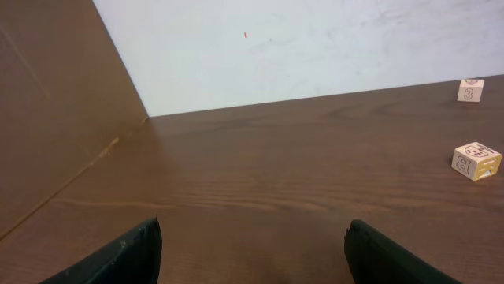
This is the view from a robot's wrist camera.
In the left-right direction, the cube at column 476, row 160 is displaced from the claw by 24.7 centimeters to the right.
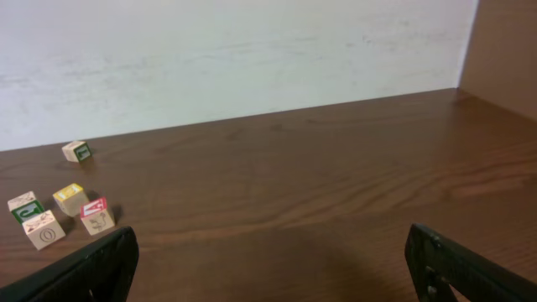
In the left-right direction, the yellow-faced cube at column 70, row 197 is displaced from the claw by 26.6 centimeters to the left.
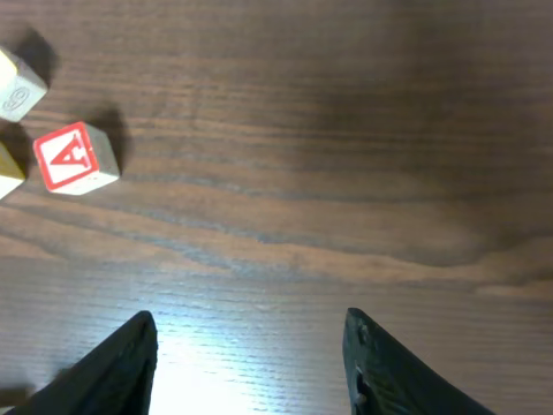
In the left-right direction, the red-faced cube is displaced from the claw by 9.0 centimeters to the left.
